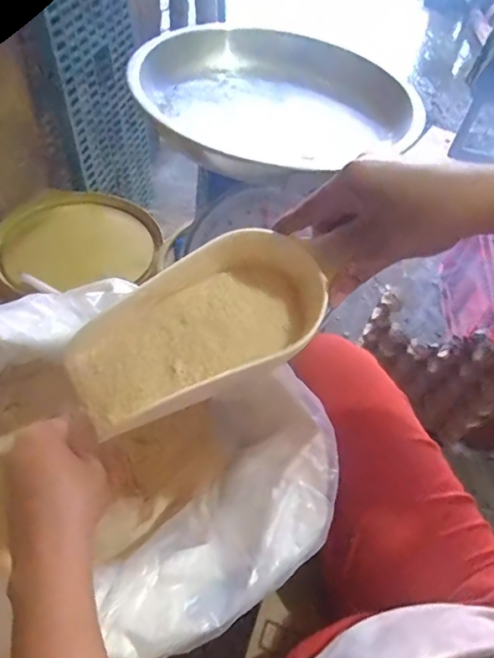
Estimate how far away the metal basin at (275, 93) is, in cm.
57.1
